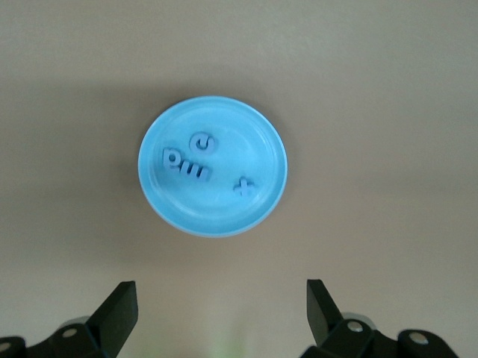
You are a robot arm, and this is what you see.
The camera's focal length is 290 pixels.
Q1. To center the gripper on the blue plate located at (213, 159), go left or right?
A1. left

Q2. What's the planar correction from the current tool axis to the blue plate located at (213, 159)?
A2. 0.025 metres to the left, 0.060 metres up

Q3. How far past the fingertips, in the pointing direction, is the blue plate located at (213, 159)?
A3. approx. 0.241 metres

